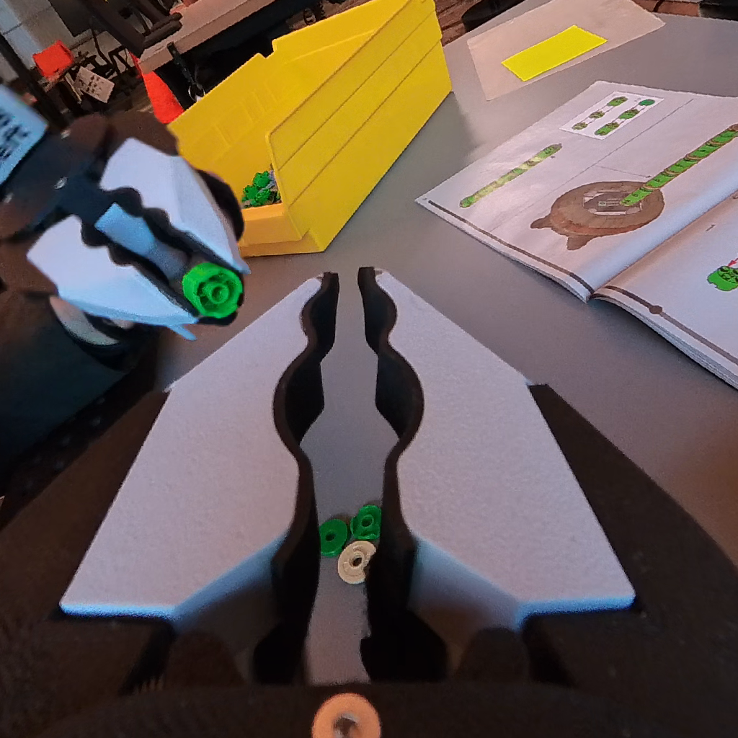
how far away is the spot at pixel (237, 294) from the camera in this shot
18.5 cm

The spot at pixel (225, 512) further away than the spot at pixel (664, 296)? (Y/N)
N

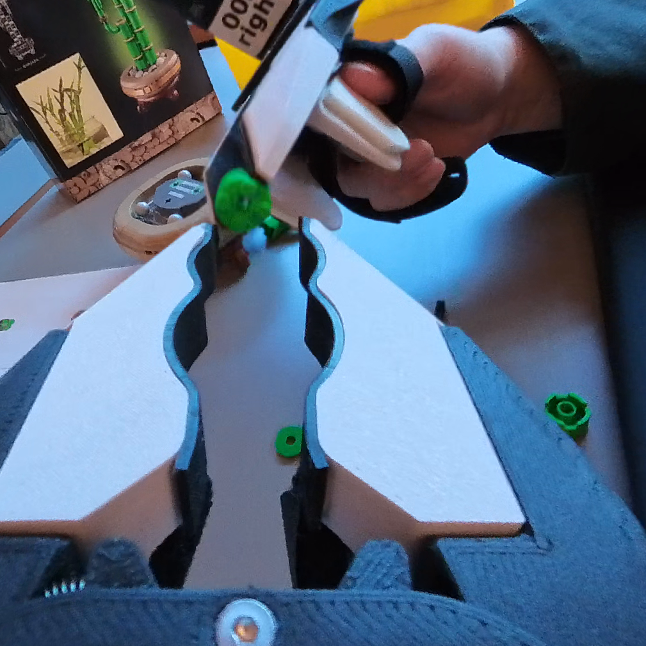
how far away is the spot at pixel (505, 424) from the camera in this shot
8.2 cm

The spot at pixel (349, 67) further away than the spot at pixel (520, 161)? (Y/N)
N

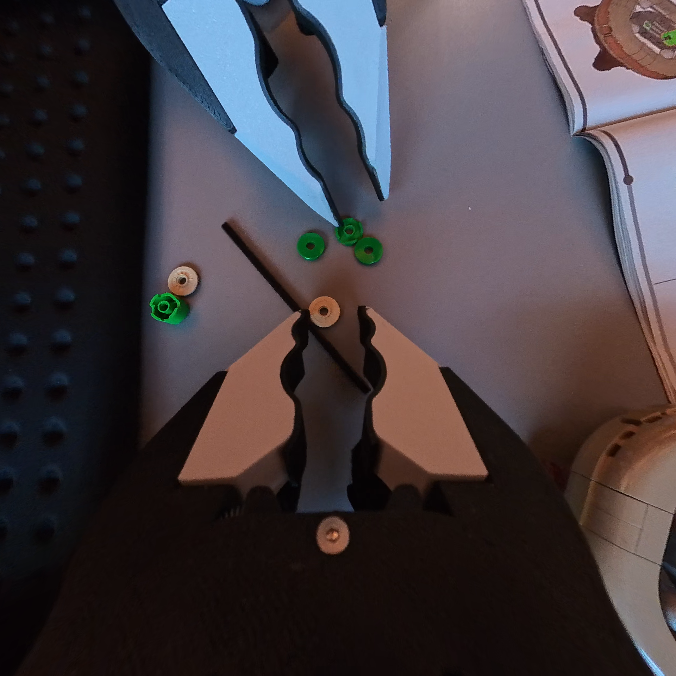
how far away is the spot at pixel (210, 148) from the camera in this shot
17.6 cm

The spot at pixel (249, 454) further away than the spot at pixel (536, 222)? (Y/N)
N

